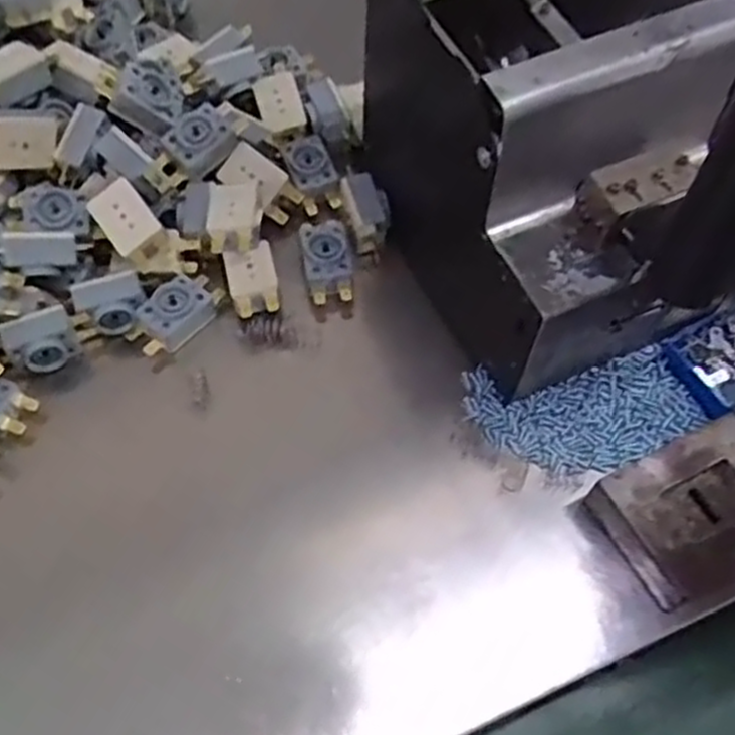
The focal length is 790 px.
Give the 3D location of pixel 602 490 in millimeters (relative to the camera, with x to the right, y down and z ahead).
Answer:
(110, 59, 377)

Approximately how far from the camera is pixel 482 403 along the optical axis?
1.398ft

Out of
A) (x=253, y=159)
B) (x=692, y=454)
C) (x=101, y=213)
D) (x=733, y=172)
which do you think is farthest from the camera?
(x=253, y=159)

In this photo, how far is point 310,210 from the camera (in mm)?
490

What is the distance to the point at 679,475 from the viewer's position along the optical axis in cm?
38.0

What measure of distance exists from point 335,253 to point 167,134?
0.120 metres

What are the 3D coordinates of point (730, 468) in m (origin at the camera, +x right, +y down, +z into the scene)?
(0.171, 0.050, 0.387)

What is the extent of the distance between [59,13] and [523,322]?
33.4cm

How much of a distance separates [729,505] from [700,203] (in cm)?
13.9

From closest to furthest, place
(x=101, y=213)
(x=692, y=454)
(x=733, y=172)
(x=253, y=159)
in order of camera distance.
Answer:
(x=733, y=172) → (x=692, y=454) → (x=101, y=213) → (x=253, y=159)

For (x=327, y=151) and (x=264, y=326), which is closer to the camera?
(x=264, y=326)

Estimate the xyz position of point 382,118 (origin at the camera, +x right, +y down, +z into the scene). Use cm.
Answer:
(0.6, -13.6, 46.3)

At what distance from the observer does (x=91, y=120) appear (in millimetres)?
472

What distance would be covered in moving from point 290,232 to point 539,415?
19.5cm

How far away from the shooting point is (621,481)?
37.6cm

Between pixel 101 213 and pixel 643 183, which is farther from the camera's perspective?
pixel 101 213

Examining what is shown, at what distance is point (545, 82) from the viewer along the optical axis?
34.3 centimetres

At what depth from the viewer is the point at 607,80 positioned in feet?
1.144

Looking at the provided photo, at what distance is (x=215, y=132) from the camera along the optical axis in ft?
1.529

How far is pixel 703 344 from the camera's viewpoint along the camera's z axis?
440mm

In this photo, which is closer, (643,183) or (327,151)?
(643,183)

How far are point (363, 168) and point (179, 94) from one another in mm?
119

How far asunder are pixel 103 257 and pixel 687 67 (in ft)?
1.008
